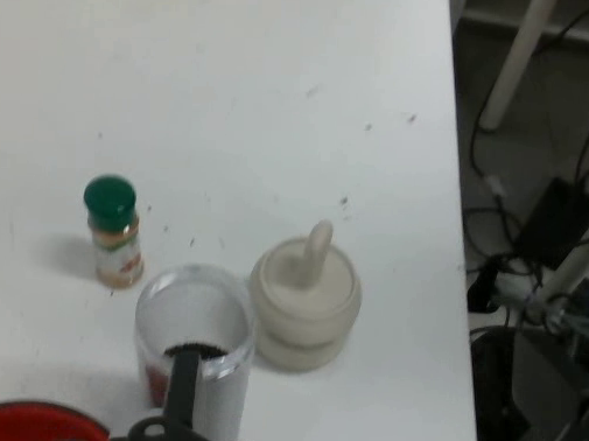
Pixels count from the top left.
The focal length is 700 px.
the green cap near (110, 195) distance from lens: 49.3 centimeters.
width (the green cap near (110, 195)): 3.3 centimeters.
